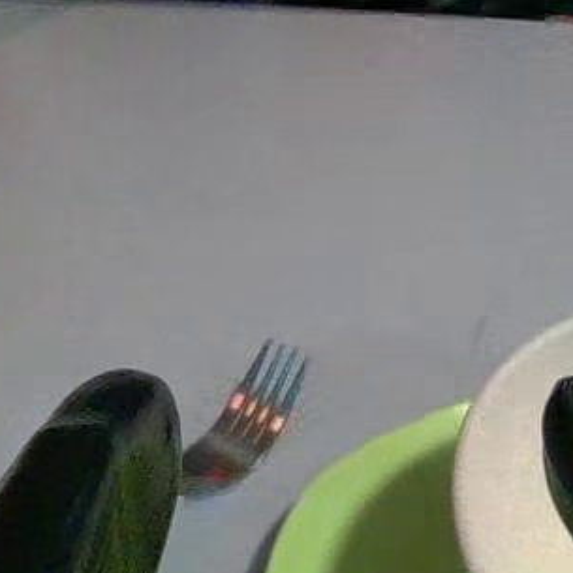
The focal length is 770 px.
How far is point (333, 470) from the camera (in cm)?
23.1
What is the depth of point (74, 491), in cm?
7.0
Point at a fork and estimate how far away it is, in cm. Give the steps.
Position in the image: (248, 416)
Edges: (224, 408), (273, 443)
Apparent size = √((273 - 224)² + (443 - 408)²) = 60 px
Actual size ≈ 2.2 cm
Distance from the camera = focal length · actual size / apparent size = 770 · 2.2 / 60 = 28.2 cm
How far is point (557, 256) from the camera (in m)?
0.342
